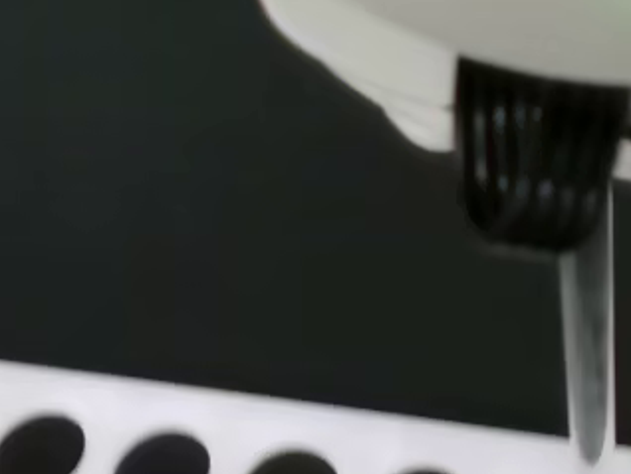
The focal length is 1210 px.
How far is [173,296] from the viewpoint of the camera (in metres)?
0.402

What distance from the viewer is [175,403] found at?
0.271m

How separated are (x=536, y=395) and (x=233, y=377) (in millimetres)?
94

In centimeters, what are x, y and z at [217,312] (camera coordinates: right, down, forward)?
(-3.2, 2.4, 39.5)

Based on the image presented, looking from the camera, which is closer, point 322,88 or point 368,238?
point 368,238

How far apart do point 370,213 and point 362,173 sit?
18 millimetres

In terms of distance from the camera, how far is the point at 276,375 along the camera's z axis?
376mm

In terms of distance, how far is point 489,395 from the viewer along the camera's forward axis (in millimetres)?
357

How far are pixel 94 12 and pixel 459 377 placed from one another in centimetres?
22.3

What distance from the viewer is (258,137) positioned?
17.20 inches

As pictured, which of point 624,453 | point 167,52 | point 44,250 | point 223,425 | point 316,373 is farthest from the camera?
point 167,52

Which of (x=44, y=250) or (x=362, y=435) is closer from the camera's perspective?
(x=362, y=435)

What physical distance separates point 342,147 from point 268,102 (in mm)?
37

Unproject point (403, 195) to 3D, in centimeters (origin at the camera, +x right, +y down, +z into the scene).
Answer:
(3.0, -1.4, 40.9)

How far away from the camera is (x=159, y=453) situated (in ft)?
1.206

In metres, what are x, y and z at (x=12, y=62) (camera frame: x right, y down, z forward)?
(-0.114, -0.065, 0.483)

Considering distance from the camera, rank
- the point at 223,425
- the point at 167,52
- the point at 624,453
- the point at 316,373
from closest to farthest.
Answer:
the point at 624,453 → the point at 223,425 → the point at 316,373 → the point at 167,52

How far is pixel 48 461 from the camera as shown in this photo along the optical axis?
0.376 meters

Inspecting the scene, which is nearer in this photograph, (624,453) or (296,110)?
(624,453)

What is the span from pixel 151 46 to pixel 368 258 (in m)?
0.136

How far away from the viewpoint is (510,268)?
0.382 metres

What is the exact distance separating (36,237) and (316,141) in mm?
101

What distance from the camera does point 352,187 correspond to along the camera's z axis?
41.5cm
